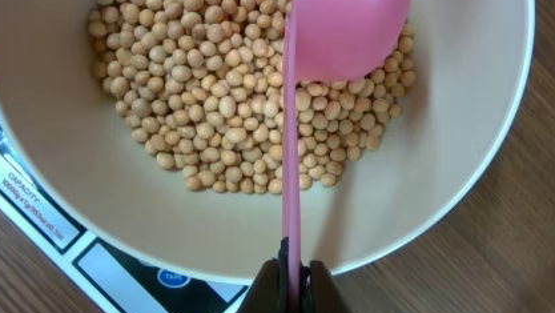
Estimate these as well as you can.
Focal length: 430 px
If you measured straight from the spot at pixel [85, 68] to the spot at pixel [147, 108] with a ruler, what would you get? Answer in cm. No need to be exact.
Approximately 3 centimeters.
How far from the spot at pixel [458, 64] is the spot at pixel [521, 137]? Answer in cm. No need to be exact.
Approximately 11 centimeters.
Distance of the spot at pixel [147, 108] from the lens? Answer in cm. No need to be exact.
Approximately 17 centimeters.
